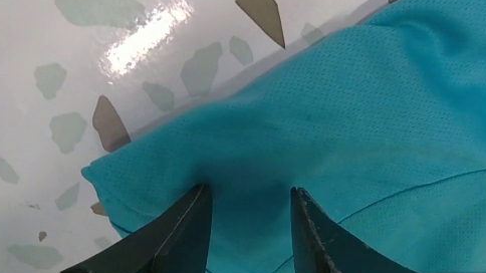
(1) Tell the distance of the fingers tips to the teal cloth at pixel column 445, row 85.
Solution: 8.3 cm
